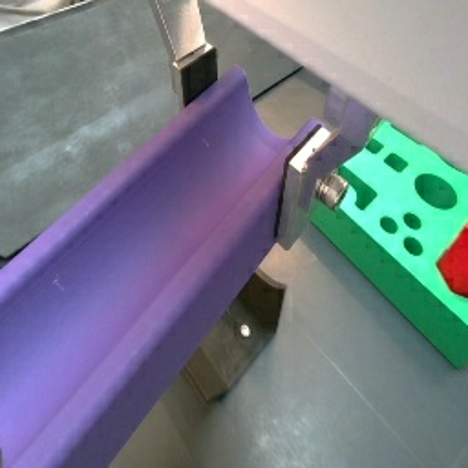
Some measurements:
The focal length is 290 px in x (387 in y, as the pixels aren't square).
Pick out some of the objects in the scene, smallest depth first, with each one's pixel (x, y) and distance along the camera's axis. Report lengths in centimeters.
1. red block: [452, 265]; 29.8 cm
2. black metal bracket: [251, 320]; 33.1 cm
3. green block with holes: [404, 205]; 36.2 cm

